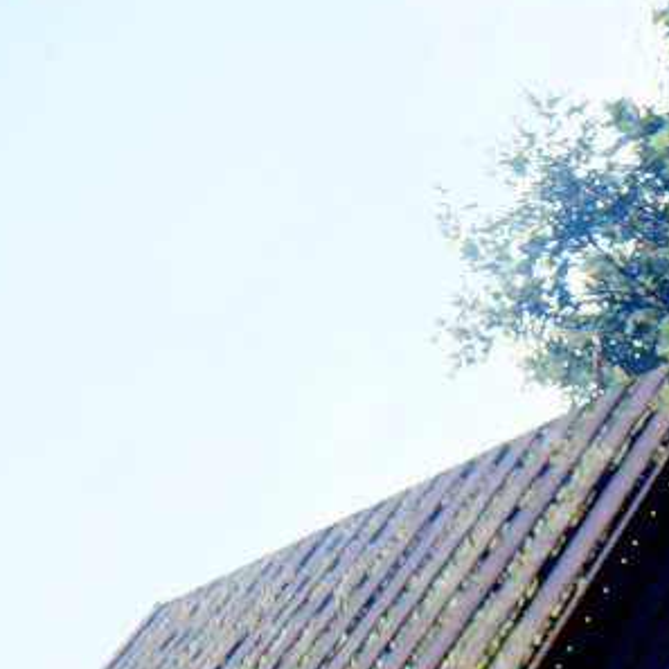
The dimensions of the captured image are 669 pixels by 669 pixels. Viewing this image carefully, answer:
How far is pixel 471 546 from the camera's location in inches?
280

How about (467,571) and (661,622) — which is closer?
(661,622)

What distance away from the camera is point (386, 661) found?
269 inches

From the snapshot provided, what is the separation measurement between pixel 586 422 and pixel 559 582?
1666 millimetres

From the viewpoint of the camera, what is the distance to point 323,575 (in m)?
8.61

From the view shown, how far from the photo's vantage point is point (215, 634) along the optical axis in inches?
371

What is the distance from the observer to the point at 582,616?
586 centimetres

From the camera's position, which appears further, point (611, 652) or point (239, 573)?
point (239, 573)

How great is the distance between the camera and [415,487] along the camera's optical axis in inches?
337

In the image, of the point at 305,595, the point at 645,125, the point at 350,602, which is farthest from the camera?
the point at 645,125

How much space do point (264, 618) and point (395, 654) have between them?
247 centimetres

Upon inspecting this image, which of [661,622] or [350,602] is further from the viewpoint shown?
[350,602]

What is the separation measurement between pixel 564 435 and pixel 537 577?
151 centimetres

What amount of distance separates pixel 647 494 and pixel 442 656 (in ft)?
6.53

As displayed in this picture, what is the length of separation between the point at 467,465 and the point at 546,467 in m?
1.12

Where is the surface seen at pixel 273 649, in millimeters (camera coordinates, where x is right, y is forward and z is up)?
(-736, 8222, -3096)

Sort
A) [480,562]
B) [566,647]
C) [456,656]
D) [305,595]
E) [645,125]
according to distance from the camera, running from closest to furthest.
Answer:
[566,647], [456,656], [480,562], [305,595], [645,125]

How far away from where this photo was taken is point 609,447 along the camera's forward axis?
266 inches

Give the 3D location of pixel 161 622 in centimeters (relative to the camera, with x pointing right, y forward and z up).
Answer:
(-256, 1089, -388)

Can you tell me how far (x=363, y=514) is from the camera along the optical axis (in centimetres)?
895

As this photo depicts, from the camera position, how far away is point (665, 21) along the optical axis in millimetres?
26892

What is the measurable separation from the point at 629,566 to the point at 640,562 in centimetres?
9

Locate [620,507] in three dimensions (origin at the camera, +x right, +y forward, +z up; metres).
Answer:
(2.04, 6.17, -1.17)
